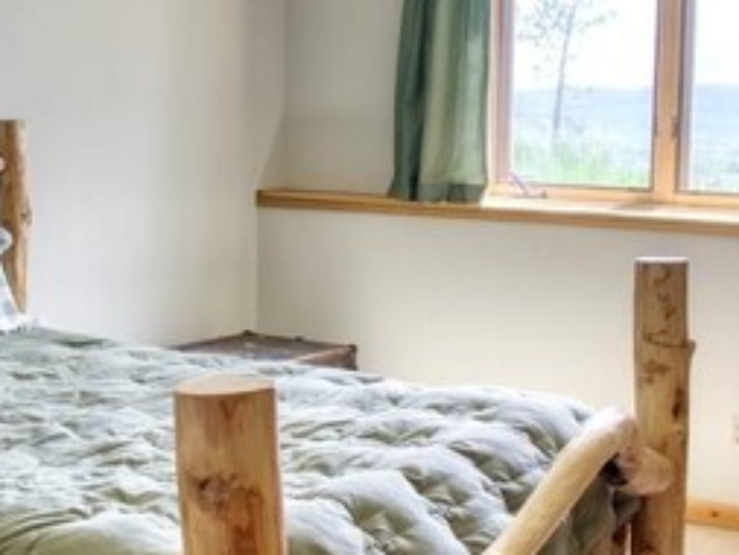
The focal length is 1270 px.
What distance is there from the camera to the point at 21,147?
4073 millimetres

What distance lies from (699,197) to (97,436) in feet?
8.96

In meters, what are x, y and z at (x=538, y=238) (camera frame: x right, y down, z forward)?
(0.61, -0.14, 4.73)

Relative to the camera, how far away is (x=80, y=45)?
4445 mm

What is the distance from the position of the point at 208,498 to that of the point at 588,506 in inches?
52.7

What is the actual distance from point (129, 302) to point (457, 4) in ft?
5.49

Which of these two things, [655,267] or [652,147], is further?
[652,147]

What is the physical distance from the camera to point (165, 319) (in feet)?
16.2

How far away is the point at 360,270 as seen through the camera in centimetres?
517

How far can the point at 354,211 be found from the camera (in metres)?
5.15

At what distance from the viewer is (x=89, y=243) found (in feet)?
15.0

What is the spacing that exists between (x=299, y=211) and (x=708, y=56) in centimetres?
171

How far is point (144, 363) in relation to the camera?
340cm

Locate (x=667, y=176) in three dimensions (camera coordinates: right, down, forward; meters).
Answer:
(1.06, -0.36, 4.69)

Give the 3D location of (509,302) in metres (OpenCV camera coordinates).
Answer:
(0.52, 0.09, 4.82)

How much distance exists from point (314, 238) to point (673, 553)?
255cm

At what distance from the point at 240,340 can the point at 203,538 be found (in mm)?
3531

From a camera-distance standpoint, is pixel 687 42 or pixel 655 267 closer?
pixel 655 267

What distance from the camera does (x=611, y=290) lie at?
461 centimetres

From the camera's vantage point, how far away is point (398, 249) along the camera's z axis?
5.06 metres
